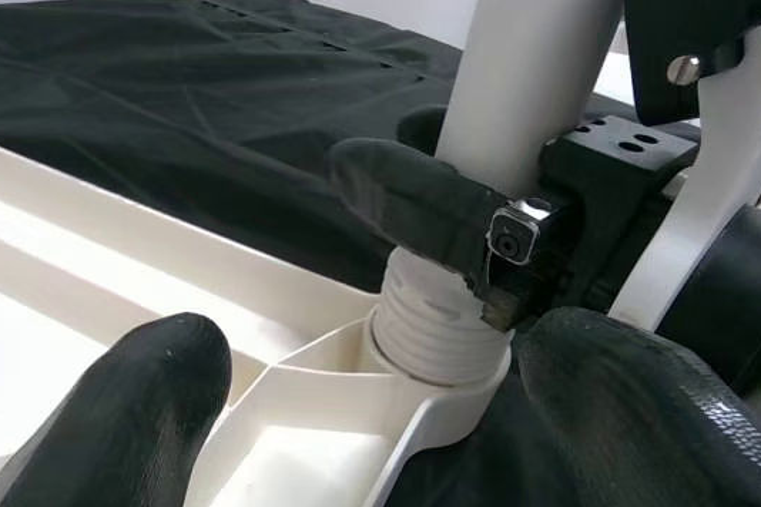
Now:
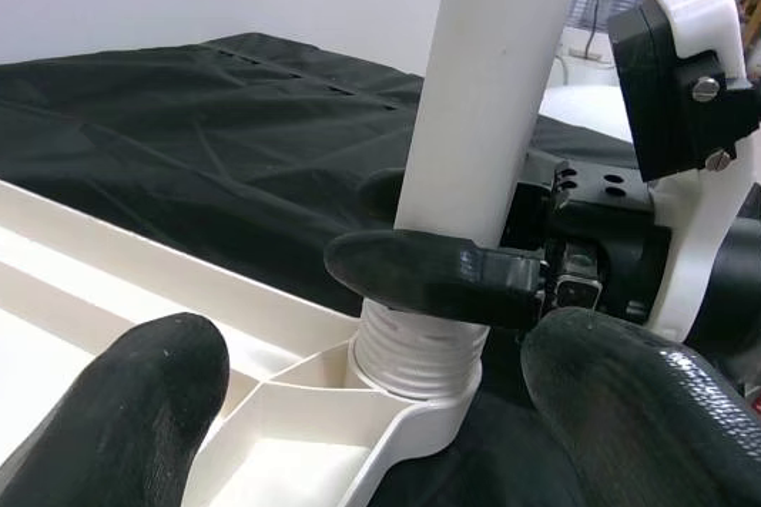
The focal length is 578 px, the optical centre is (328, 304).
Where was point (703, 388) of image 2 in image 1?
on the gripper
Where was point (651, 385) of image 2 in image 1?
on the gripper
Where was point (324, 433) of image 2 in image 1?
[338, 421]
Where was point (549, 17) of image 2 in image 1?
out of view
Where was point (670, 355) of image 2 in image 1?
on the gripper
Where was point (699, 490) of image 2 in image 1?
on the gripper
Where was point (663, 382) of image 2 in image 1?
on the gripper
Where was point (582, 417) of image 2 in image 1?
on the gripper
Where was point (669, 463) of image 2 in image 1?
on the gripper
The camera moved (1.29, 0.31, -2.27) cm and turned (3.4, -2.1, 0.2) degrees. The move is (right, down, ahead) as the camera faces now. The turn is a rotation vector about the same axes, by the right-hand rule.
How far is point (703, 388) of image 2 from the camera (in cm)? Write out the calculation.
Match in image 1: it moves with the camera, so can't triangulate
Depth ~ 6.6 cm
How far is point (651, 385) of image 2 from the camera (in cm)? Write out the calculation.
Match in image 1: it moves with the camera, so can't triangulate
Depth ~ 6.9 cm
